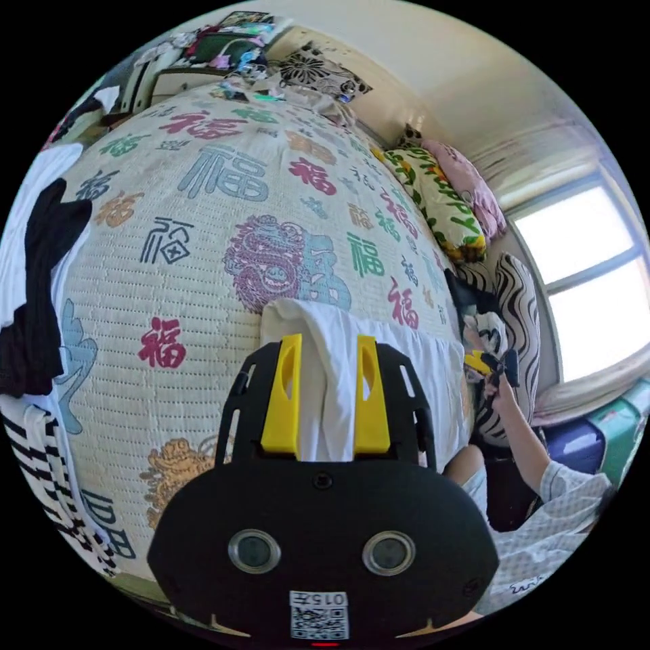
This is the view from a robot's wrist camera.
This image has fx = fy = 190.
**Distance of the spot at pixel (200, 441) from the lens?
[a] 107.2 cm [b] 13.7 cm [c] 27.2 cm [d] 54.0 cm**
[b]

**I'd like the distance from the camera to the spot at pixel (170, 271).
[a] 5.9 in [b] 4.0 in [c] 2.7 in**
[a]

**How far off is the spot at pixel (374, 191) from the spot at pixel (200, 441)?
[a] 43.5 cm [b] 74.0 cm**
[b]

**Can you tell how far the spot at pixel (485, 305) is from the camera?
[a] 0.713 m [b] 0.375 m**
[a]

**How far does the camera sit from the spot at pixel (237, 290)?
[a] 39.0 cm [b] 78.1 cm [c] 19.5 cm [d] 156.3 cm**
[c]

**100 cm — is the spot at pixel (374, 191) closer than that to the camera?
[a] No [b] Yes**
[b]

